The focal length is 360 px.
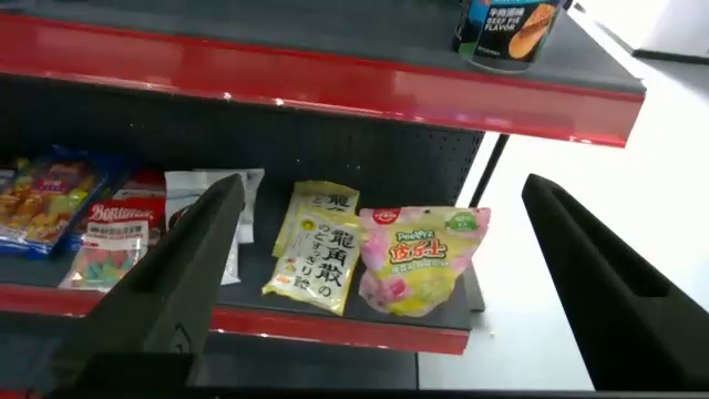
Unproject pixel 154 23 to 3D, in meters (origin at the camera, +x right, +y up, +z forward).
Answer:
(-0.145, 0.131, 0.259)

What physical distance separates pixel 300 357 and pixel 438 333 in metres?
0.450

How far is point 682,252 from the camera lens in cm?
137.2

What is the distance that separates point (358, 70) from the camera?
10.25 inches

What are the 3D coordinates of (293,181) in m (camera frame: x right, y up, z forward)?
(-0.131, 0.047, 0.760)

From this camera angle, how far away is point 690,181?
1.607 m

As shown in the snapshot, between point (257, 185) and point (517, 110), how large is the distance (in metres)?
0.555

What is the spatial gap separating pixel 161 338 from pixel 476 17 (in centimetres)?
26.2

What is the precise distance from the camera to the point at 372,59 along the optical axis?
0.851 feet

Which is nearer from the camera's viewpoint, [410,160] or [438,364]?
[410,160]

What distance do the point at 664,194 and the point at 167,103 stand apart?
187.7 centimetres

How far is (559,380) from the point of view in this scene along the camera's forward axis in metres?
1.035

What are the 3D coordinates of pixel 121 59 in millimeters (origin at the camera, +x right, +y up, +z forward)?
(-169, 105, 259)

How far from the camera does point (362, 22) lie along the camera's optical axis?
311mm

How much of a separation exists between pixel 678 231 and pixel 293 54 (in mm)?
1773

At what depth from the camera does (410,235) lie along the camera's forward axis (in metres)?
0.495

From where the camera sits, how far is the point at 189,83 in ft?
0.864

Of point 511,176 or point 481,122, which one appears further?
point 511,176

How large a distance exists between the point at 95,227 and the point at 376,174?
0.502 meters

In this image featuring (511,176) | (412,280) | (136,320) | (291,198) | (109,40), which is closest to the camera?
(136,320)

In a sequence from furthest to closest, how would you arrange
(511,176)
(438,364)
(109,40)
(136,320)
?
(511,176)
(438,364)
(109,40)
(136,320)

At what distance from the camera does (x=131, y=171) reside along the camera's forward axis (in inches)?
28.55

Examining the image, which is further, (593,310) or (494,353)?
(494,353)
